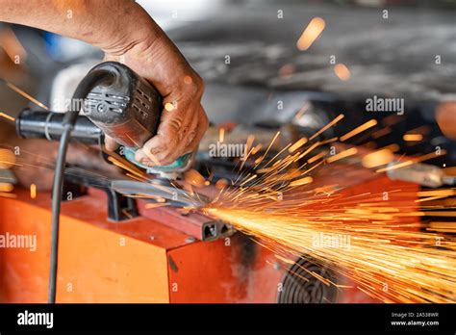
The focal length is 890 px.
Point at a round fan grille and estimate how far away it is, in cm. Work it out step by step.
Pixel: (307, 284)
Opposite edges: (282, 285), (335, 281)
Apparent span = sqrt((335 - 282)^2 + (285 - 281)^2) = 53 px
Real span ≈ 7.0 cm
Depth = focal length * real span / apparent span = 890 * 7.0 / 53 = 117.5 cm
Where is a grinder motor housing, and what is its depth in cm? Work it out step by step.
Pixel: (123, 105)
Opposite edges: (98, 64), (145, 141)
Apparent span = sqrt((145 - 98)^2 + (141 - 64)^2) = 90 px
Real span ≈ 9.5 cm
Depth = focal length * real span / apparent span = 890 * 9.5 / 90 = 93.9 cm
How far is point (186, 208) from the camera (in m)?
1.106
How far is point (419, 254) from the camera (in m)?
1.243
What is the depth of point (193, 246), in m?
1.059
